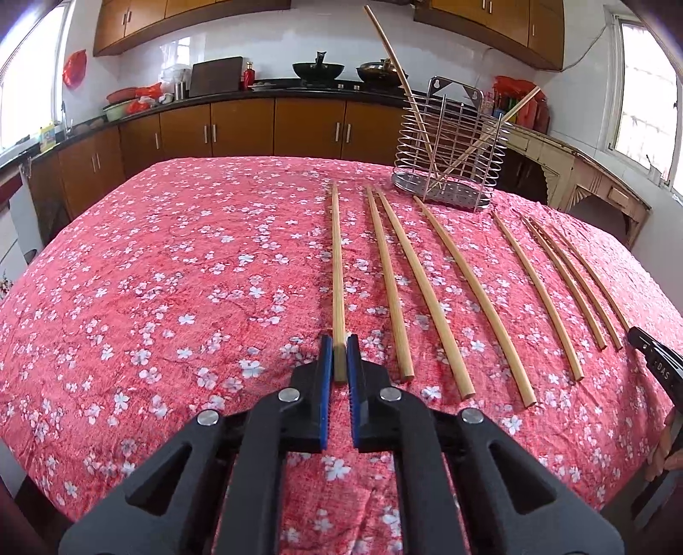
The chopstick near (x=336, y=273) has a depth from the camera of 17.2 cm.
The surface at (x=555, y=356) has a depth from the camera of 13.2 cm.
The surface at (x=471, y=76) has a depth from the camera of 136.1 cm.
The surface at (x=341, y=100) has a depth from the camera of 112.5 cm.
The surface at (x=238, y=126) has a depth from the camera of 118.2 cm.
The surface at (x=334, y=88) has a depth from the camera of 123.8 cm.
